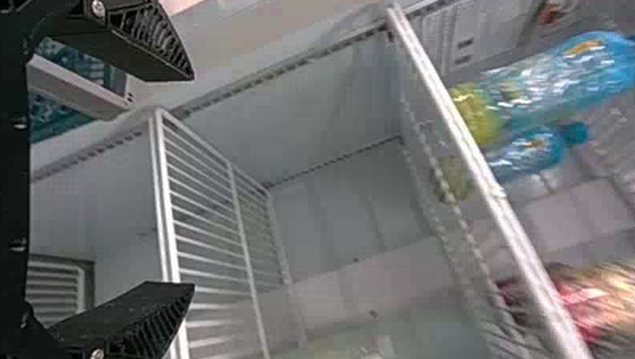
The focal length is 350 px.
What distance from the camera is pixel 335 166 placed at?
0.677 m

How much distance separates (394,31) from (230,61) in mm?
176

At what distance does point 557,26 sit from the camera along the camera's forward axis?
469 mm

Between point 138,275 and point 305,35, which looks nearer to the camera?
point 305,35

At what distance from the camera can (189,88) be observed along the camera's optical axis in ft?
1.297

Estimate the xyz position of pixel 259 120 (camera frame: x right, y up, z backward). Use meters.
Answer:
(-0.081, 0.082, -0.485)

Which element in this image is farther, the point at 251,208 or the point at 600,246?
the point at 251,208

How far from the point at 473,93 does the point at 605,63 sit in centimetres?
10.7

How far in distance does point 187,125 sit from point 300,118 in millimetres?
158

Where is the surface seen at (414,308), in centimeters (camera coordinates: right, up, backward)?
(16.0, -21.4, -57.1)

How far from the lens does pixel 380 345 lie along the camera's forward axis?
427 mm

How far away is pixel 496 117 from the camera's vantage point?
30.3 centimetres

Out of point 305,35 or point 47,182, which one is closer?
point 305,35

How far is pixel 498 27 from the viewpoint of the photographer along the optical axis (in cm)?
44.8

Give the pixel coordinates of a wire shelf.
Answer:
(208,230)

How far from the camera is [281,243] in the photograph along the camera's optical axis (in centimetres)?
66.3

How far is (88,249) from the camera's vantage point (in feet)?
2.356

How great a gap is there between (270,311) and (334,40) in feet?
1.386
